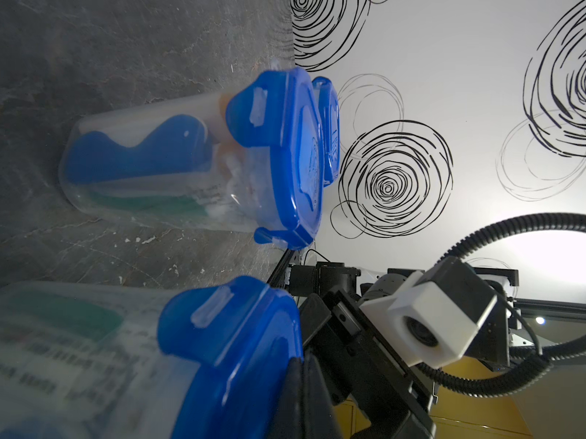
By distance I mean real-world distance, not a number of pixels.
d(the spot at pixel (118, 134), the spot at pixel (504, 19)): 76.9 cm
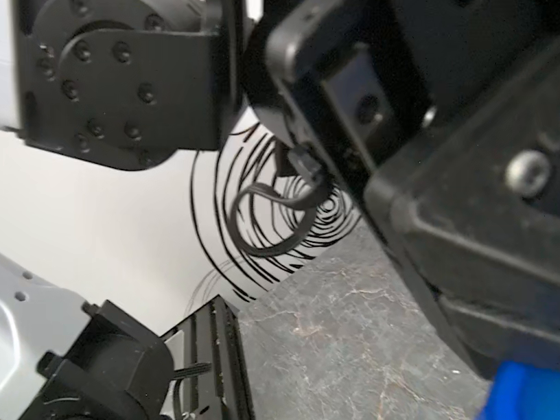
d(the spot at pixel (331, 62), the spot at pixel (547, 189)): 4.3 cm
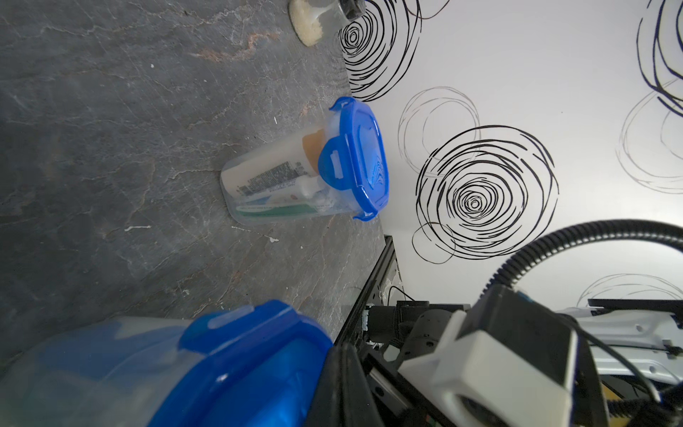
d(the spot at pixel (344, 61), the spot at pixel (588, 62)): 49.0 cm
